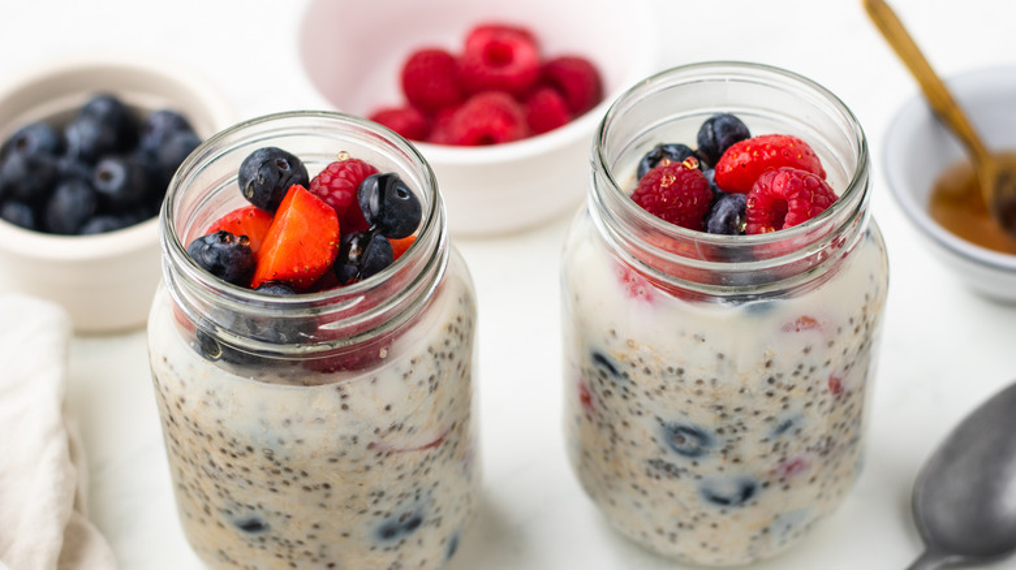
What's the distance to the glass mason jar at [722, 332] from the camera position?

Roughly 44.3cm

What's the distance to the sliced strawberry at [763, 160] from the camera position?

Roughly 45.0cm

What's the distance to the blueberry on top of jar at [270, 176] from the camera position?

Roughly 44.5cm

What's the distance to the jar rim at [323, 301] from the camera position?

Roughly 41.6cm

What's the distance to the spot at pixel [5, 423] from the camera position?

Roughly 52.9cm

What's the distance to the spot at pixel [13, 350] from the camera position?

Roughly 54.8cm

